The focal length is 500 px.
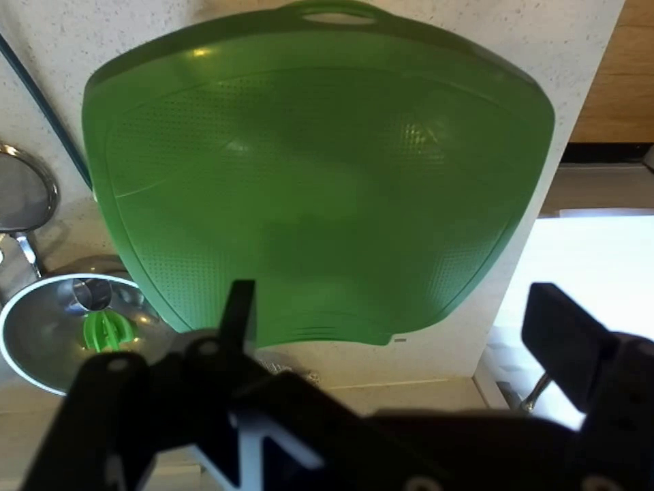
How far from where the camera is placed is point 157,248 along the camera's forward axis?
0.941 feet

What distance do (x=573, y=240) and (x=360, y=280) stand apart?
1245 millimetres

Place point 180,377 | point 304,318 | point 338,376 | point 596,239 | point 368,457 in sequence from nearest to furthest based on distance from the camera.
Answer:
point 368,457
point 180,377
point 304,318
point 338,376
point 596,239

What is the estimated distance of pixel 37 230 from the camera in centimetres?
51.8

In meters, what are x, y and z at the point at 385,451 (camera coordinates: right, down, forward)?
(0.009, 0.031, 0.077)

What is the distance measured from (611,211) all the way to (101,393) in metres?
1.703

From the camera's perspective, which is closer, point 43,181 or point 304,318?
point 304,318

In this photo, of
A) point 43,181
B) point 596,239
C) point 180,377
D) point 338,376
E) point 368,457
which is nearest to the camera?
point 368,457

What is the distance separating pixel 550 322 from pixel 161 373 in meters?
0.109

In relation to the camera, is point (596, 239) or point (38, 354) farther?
point (596, 239)

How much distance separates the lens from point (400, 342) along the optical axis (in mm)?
751

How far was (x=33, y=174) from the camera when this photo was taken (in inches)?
18.79

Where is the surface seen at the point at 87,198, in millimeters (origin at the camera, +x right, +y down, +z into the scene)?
(-251, -50, 509)

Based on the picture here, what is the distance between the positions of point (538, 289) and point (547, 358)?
0.021 metres

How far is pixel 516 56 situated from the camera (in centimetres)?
48.9

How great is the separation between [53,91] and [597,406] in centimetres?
48.9

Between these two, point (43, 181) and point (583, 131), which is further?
point (583, 131)

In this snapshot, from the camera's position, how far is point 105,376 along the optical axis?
0.329 feet

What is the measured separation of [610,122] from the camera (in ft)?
5.565

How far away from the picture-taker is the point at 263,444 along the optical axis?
93 millimetres

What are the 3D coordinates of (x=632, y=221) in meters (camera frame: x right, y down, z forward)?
(0.876, -0.070, 1.502)

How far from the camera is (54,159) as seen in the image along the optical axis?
48.0 centimetres

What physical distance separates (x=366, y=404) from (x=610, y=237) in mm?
993
